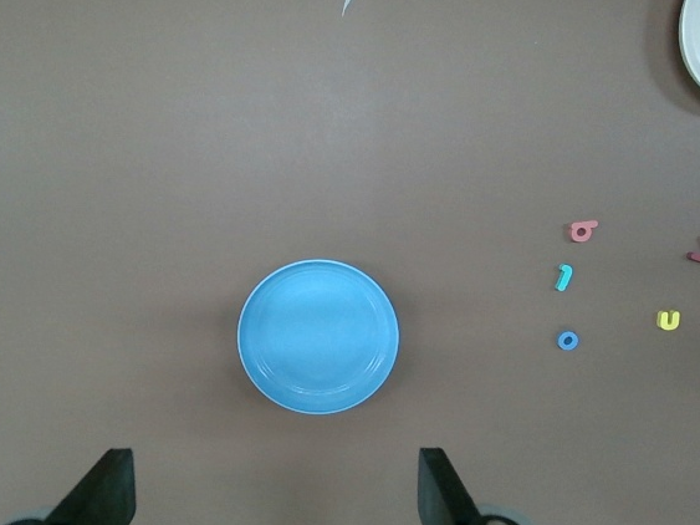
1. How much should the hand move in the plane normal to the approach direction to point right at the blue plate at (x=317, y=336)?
Right: 0.8 inches, down: 2.1 inches
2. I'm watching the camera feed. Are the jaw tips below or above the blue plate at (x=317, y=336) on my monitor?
Below
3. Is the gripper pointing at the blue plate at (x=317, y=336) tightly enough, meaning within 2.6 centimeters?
Nope
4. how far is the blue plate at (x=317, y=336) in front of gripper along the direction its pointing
17.5 inches
